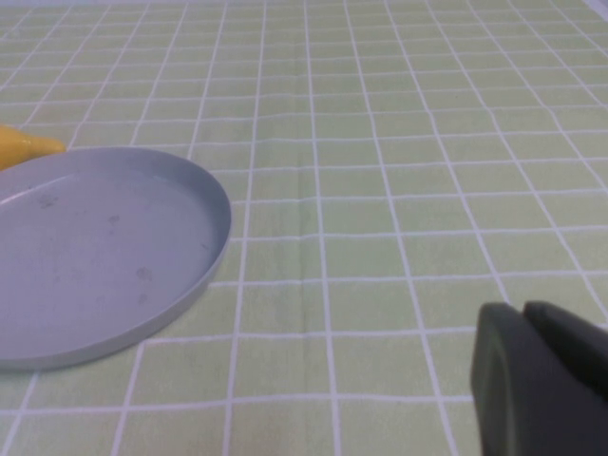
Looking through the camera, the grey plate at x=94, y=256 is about 36.5 cm away.
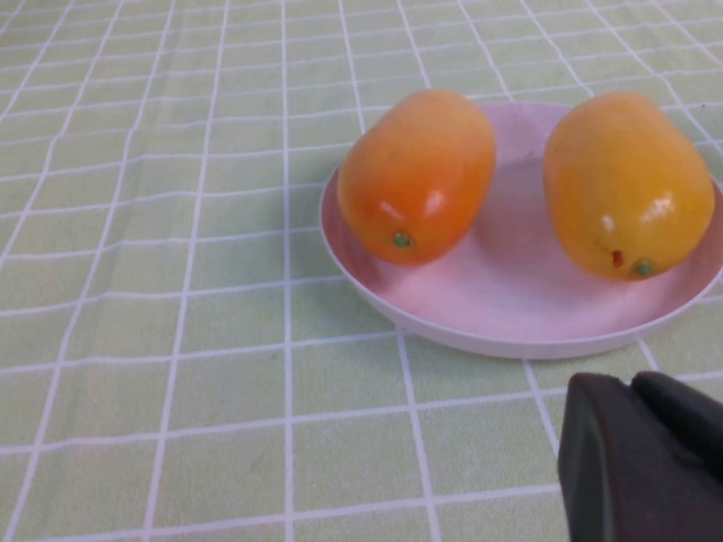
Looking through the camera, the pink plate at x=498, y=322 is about 29.0 cm away.
